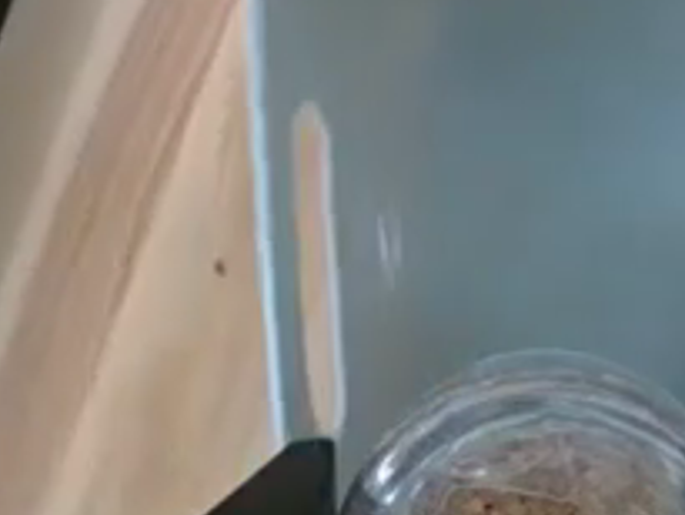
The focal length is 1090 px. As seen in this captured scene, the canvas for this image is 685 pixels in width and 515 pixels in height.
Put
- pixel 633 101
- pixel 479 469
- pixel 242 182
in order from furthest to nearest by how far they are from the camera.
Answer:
pixel 242 182 > pixel 633 101 > pixel 479 469

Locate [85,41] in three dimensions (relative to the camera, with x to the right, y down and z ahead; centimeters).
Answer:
(-6.0, -5.0, 26.1)

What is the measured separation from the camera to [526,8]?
23.5 cm

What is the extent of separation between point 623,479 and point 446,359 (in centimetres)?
15.4

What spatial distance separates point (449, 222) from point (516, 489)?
0.15 meters

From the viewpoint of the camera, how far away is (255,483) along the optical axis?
9.3cm

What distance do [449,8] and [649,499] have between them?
17.1cm

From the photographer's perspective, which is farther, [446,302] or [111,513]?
[111,513]

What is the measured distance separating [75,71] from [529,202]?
0.11 m

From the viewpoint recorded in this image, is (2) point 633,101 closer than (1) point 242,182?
Yes

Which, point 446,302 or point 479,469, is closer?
point 479,469

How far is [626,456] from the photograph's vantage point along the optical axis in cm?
8.7

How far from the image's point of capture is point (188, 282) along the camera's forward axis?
0.26 m

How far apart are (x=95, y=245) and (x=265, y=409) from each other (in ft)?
0.18

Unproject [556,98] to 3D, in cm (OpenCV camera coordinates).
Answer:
(4.7, -3.4, 23.3)

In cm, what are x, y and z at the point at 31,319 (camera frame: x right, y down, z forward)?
(-7.4, 1.5, 26.6)

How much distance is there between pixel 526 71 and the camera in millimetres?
235

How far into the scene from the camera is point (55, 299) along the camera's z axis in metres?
0.27

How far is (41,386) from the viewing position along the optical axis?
26.6 cm

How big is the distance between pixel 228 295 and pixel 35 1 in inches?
3.32

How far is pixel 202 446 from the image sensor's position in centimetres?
25.7

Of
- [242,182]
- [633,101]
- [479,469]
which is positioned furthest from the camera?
[242,182]

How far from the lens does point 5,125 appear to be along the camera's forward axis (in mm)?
267
